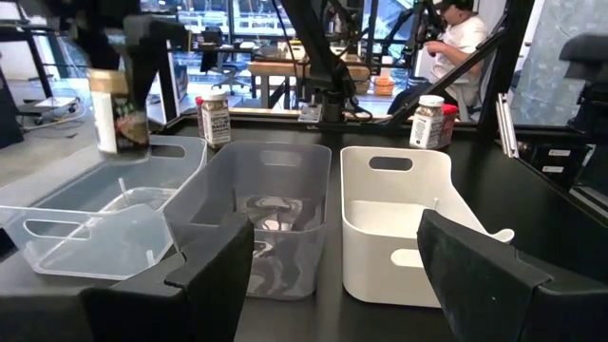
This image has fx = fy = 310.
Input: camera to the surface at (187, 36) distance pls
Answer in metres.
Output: 0.37
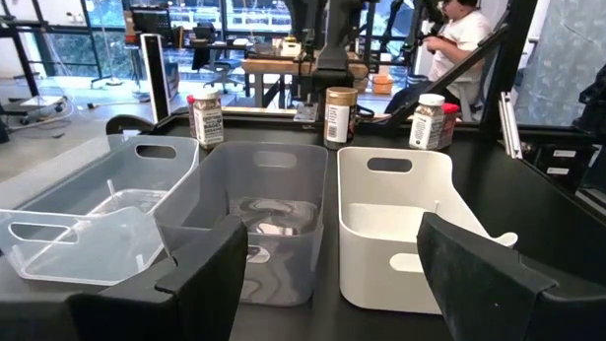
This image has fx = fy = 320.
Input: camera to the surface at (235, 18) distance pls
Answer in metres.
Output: 3.09
